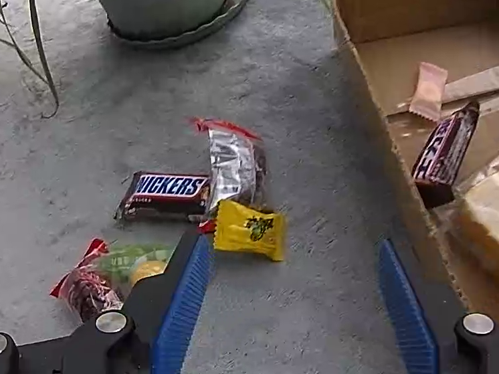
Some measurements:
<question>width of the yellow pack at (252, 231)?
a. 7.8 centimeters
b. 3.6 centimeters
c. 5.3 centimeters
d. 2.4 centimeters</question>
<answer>d</answer>
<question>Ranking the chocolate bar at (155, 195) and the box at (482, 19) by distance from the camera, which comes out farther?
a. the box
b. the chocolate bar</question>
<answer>a</answer>
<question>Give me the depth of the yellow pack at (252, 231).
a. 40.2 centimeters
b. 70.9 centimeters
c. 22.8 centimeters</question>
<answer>c</answer>
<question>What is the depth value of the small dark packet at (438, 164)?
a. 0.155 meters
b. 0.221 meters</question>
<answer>b</answer>
